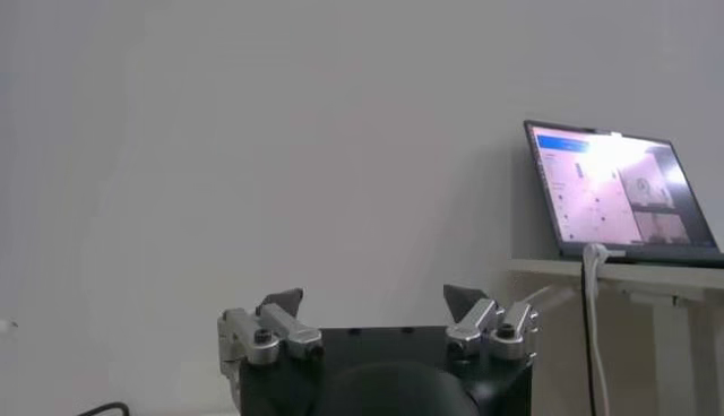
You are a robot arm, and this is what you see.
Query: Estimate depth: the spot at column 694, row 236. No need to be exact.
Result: 694 mm
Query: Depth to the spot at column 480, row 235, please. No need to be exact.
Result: 679 mm
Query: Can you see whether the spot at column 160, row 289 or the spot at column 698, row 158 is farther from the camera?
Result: The spot at column 698, row 158
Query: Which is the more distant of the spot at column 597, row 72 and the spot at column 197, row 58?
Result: The spot at column 597, row 72
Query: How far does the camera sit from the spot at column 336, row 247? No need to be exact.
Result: 595 mm
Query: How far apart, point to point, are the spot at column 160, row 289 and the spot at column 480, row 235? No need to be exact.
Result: 525 mm
